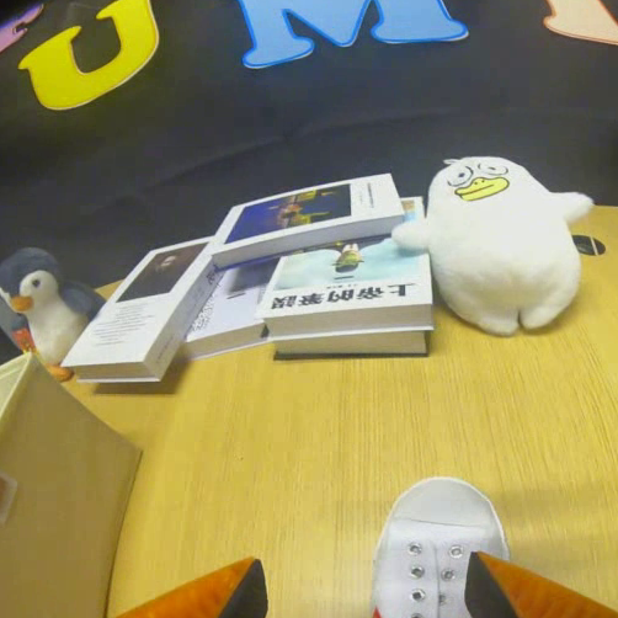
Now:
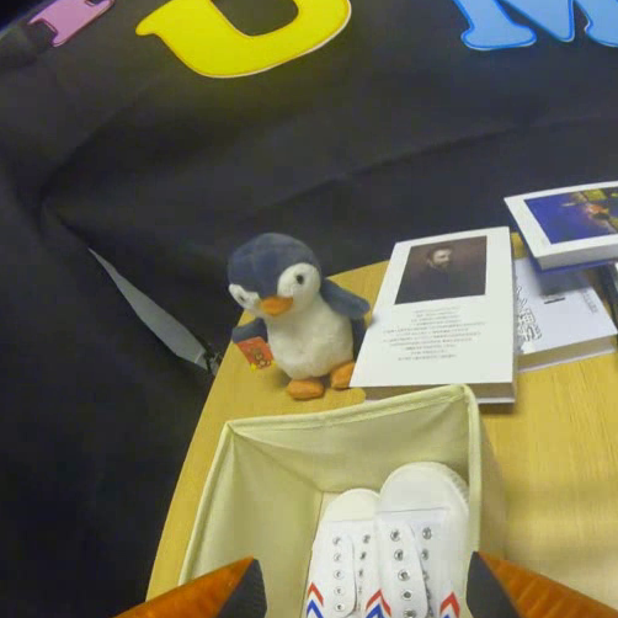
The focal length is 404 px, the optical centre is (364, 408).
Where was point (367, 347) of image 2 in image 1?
[82, 337]
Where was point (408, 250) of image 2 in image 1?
[152, 257]
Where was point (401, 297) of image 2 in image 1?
[123, 296]
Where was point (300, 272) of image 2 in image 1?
[37, 277]
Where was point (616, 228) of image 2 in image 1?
[290, 223]
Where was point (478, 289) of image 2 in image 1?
[169, 288]
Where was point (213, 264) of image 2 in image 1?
hidden
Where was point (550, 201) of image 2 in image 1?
[265, 205]
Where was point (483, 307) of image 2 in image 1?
[162, 302]
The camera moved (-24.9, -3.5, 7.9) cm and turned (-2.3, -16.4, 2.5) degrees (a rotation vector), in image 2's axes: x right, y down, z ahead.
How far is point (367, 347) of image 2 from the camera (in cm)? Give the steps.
Match in image 1: (82, 337)
Lens distortion: too large to triangulate
Estimated depth: about 44.4 cm
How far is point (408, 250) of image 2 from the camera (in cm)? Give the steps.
Match in image 1: (152, 257)
Lens distortion: too large to triangulate
Estimated depth: about 53.2 cm
